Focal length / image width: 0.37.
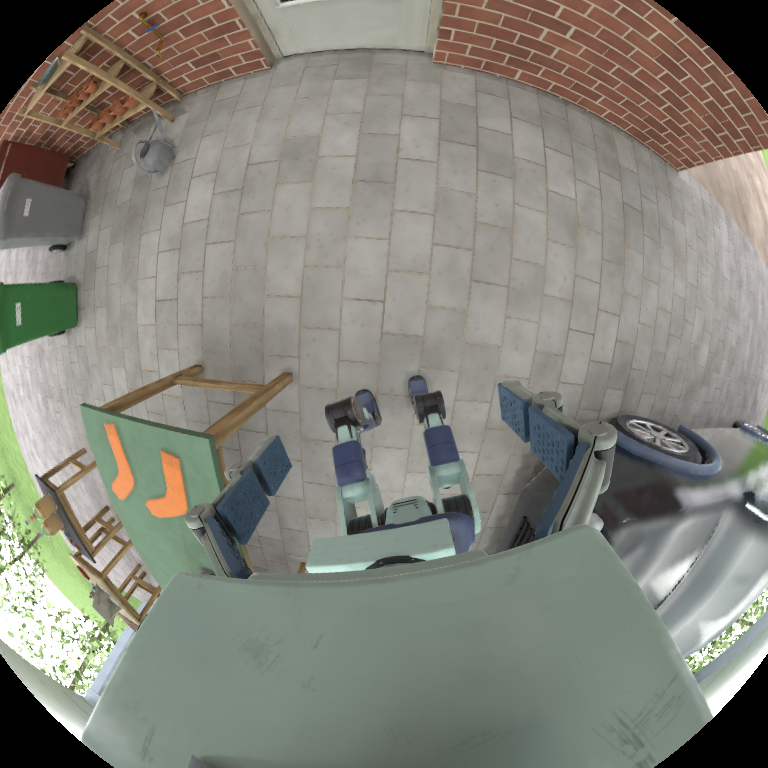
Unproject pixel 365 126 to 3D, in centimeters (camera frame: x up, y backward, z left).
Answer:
(130.9, -101.4, 9.4)

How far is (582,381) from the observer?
1.364 m

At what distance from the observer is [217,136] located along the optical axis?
39.09 inches

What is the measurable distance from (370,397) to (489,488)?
3.116 feet

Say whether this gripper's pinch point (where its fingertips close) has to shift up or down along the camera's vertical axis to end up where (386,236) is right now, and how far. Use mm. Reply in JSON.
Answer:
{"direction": "up", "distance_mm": 713}

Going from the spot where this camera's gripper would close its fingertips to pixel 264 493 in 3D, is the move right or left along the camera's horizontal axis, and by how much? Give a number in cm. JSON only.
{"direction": "left", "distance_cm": 6.8}

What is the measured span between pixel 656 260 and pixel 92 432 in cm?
309.2

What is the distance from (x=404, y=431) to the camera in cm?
146.5

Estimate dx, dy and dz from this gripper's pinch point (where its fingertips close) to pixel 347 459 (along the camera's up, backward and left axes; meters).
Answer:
(-0.177, -0.575, 0.102)

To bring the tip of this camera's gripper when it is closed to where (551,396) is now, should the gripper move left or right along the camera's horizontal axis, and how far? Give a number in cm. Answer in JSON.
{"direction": "right", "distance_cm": 7.7}

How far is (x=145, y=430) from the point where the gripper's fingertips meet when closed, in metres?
0.843

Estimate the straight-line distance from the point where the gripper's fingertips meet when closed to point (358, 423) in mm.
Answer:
706

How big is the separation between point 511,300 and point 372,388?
82.6 centimetres

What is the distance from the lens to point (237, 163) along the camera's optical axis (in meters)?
1.062

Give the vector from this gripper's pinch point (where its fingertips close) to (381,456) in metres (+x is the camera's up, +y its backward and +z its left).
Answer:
(-0.369, -1.342, 0.017)

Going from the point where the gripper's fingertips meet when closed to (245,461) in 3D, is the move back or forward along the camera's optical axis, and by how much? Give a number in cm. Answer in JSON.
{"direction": "back", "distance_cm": 2.8}

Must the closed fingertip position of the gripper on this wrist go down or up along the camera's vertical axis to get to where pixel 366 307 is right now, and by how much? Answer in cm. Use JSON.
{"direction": "up", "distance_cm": 38.6}

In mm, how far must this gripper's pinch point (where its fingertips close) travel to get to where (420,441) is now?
1355

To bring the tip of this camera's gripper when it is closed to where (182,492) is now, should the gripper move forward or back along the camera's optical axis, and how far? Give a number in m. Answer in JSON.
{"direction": "forward", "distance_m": 0.497}

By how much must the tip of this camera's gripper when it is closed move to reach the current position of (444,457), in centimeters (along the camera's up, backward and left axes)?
(-16.9, -55.8, -15.8)
